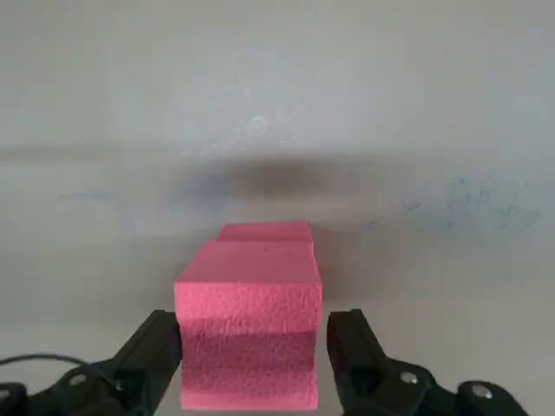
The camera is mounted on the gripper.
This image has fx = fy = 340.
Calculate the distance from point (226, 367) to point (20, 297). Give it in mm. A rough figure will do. 230 mm
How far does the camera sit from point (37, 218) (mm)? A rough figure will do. 250 mm
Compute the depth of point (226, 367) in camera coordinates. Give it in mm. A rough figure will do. 124 mm
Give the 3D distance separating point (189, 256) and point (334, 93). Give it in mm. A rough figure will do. 160 mm
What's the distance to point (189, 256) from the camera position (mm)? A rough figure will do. 257 mm
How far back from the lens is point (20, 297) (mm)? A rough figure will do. 261 mm
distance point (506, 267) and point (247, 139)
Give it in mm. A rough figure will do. 223 mm
